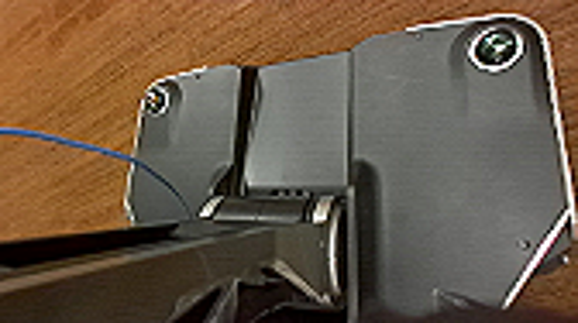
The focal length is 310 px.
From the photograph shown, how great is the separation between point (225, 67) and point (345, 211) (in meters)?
0.34

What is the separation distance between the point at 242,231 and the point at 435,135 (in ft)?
0.93

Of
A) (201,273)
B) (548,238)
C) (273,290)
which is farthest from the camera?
(548,238)

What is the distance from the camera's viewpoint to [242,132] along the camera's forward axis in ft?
1.68

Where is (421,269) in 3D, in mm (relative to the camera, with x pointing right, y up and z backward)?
(154, -127, -363)

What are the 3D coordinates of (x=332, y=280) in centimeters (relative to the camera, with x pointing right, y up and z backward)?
(4.5, -12.4, -32.5)

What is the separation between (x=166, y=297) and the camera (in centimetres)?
15.2

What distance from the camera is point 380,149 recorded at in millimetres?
400

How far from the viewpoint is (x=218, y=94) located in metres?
0.53

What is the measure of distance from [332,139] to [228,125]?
17.0cm

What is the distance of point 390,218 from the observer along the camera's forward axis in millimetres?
379

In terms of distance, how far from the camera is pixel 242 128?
513 mm

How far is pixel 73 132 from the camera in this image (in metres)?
0.81

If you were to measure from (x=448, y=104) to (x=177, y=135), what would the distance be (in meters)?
0.43

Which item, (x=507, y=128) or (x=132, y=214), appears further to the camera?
(x=132, y=214)

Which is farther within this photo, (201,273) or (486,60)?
(486,60)

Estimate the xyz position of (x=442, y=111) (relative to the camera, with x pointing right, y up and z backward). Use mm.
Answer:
(191, 62, -389)

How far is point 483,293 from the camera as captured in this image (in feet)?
1.13

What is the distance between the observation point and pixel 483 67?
36.9cm

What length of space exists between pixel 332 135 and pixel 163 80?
1.104 ft

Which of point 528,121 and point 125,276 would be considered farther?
point 528,121

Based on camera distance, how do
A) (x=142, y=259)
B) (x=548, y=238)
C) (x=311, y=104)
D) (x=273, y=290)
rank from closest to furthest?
(x=142, y=259) → (x=273, y=290) → (x=548, y=238) → (x=311, y=104)

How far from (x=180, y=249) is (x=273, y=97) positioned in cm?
39.3
